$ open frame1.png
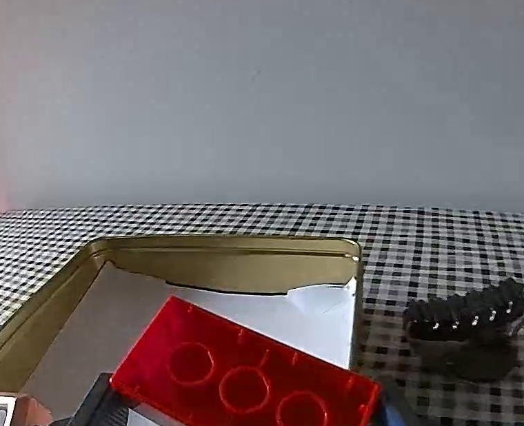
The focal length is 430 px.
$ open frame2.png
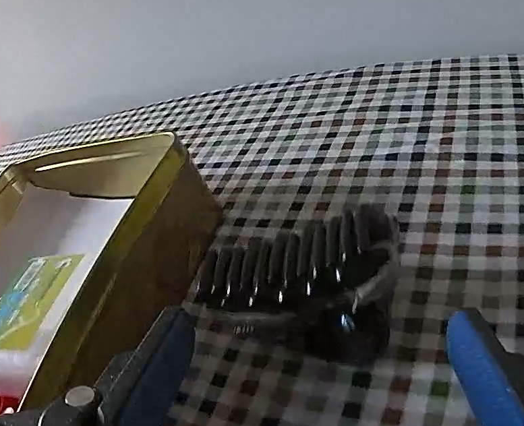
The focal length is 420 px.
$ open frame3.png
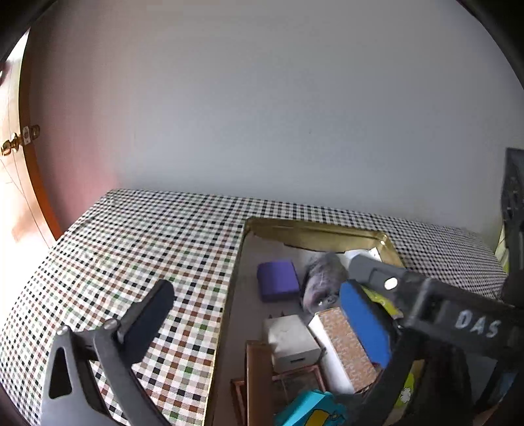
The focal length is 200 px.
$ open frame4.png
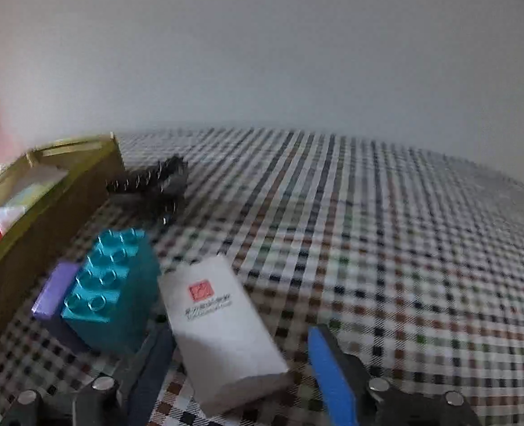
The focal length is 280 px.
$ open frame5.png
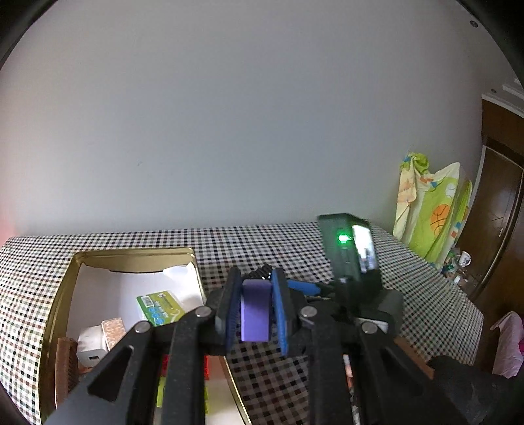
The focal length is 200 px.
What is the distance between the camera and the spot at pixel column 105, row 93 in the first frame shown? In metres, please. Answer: About 0.459 m
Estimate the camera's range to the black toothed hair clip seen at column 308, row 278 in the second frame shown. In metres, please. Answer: About 0.123 m
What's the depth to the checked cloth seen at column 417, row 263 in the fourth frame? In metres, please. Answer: About 0.175 m
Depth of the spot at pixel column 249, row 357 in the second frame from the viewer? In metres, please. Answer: About 0.155 m
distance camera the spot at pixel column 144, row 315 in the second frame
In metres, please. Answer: About 0.167 m
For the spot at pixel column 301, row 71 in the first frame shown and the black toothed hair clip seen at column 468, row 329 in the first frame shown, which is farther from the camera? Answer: The spot at pixel column 301, row 71 in the first frame shown
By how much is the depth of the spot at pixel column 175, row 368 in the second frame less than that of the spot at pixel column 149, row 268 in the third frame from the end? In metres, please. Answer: 0.120 m
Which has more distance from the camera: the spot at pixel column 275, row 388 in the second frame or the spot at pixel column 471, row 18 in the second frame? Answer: The spot at pixel column 471, row 18 in the second frame
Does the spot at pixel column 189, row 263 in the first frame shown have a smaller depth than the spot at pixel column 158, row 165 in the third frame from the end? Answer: Yep
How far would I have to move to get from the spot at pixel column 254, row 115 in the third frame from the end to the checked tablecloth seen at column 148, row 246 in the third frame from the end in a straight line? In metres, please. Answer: About 0.270 m
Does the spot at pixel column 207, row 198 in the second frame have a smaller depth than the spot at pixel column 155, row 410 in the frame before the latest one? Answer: Nope
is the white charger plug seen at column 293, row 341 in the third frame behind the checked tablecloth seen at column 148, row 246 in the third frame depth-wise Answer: Nope
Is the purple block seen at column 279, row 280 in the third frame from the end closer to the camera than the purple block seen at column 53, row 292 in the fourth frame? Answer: Nope
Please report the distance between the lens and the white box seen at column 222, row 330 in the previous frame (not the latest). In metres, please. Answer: About 0.112 m
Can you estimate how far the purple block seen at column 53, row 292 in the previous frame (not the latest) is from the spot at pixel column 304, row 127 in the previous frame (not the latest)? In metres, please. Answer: About 0.346 m
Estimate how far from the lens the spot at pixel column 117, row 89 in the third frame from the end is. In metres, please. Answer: About 0.276 m
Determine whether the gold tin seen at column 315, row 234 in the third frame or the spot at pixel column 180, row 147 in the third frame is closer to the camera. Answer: The gold tin seen at column 315, row 234 in the third frame
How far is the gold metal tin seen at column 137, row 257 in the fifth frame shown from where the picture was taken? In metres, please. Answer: About 0.251 m
